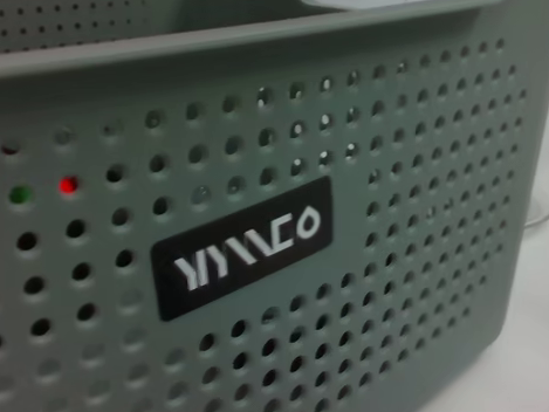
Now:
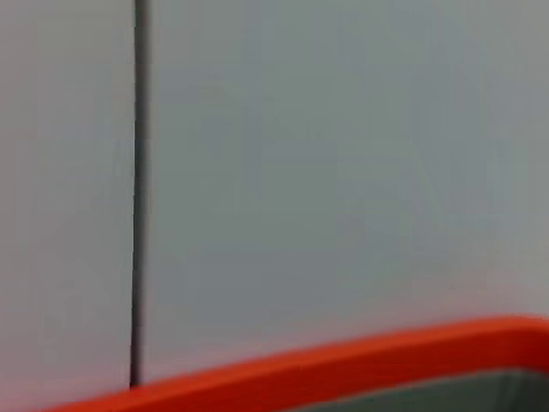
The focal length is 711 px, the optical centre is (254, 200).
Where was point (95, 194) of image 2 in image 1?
out of view
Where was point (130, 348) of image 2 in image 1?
out of view
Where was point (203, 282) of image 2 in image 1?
out of view
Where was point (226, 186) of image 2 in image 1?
out of view
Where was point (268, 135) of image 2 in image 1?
out of view
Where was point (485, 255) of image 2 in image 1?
out of view
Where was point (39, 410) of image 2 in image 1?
out of view
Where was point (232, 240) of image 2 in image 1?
out of view
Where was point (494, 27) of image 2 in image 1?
out of view
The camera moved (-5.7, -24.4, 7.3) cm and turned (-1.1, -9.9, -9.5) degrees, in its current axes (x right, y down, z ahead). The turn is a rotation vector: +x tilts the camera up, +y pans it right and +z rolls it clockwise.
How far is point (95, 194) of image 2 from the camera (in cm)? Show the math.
Match in image 1: out of view, so can't triangulate
Depth ≈ 23.1 cm
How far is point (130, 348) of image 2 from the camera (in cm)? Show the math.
Match in image 1: out of view, so can't triangulate
Depth ≈ 26.5 cm
